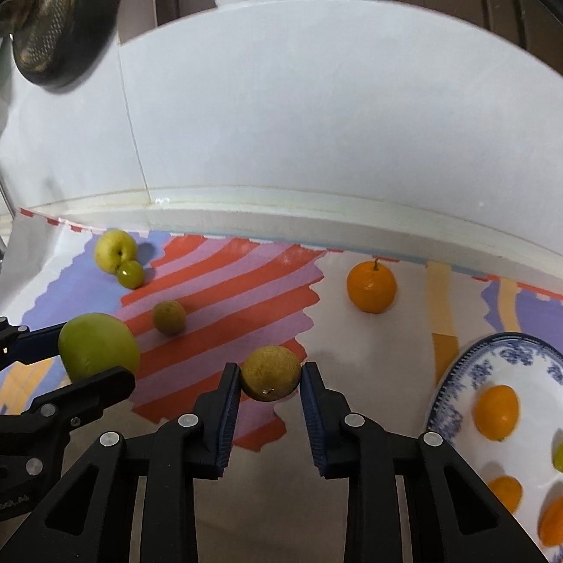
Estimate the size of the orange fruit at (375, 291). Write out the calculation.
True span ≈ 4.0 cm
Edges: (352, 268), (390, 305)
Span in pixels = √((390 - 352)² + (305 - 268)²) = 53 px
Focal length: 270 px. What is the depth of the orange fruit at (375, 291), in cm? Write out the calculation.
Distance from the camera = focal length · true span / span in pixels = 270 · 4.0 / 53 = 20.4 cm
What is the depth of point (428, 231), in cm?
20.5
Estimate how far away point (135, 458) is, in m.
0.06
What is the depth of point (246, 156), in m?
0.22
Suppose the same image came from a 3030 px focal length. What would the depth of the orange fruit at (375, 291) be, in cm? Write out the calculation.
Distance from the camera = focal length · true span / span in pixels = 3030 · 4.0 / 53 = 228.7 cm
